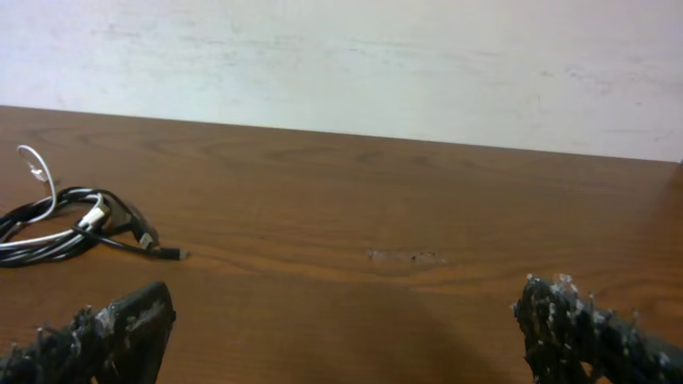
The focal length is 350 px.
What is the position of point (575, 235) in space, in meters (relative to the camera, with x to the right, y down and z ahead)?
(0.278, 0.052, 0.403)

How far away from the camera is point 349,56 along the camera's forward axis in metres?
0.550

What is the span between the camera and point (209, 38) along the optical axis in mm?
551

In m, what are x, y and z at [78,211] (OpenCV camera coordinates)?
(-0.293, 0.024, 0.387)

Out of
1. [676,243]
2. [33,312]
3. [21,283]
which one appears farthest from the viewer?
[676,243]

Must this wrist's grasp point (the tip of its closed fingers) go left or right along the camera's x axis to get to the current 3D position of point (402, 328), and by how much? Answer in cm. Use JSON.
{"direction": "right", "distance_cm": 5.3}

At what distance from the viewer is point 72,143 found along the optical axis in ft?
1.731

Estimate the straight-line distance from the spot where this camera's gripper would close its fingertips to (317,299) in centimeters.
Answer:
21.9

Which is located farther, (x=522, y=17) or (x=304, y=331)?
(x=522, y=17)

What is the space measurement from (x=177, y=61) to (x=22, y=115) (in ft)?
0.986

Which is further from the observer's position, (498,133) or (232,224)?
(498,133)

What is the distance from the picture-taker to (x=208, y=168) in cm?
48.8

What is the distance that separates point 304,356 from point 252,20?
0.488 metres

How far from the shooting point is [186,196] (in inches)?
16.68

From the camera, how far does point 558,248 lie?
0.382 metres

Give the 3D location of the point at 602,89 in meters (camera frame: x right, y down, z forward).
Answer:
(0.420, -0.161, 0.545)

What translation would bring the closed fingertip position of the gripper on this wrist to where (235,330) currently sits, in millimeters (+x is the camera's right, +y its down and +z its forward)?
(-81, 76, 178)

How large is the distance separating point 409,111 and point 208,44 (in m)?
0.347

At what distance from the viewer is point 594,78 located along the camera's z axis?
53.8 centimetres

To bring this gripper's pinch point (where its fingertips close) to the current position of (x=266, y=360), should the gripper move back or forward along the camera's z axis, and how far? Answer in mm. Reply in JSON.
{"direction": "forward", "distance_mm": 159}

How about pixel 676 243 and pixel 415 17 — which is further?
pixel 415 17

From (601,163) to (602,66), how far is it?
6.17 inches

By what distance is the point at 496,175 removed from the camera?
51.8 centimetres

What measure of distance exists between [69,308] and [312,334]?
0.656ft

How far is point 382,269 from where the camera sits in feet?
1.113

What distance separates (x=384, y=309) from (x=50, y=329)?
0.257m

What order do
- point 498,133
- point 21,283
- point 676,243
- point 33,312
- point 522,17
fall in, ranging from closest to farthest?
point 33,312, point 21,283, point 676,243, point 522,17, point 498,133
